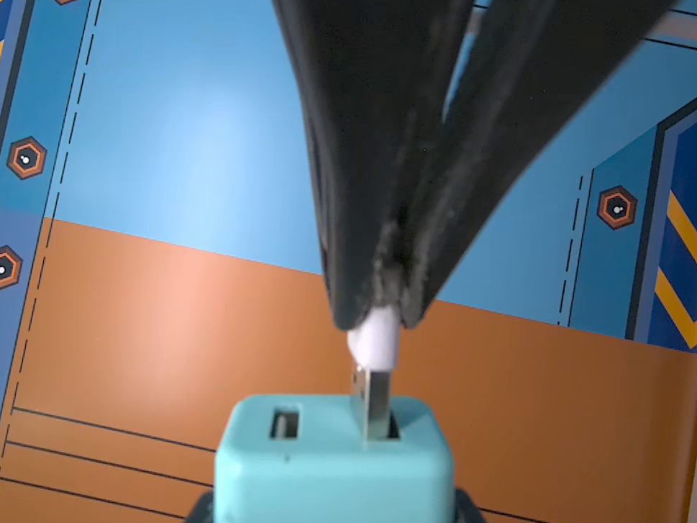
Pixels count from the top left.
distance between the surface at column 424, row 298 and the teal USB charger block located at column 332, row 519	4 centimeters
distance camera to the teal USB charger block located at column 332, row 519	8 centimeters
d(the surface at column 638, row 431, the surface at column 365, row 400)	59 centimeters
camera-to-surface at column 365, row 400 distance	8 centimeters
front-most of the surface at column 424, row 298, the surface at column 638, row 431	The surface at column 424, row 298
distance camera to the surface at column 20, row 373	54 centimeters
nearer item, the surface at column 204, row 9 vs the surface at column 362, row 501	The surface at column 362, row 501
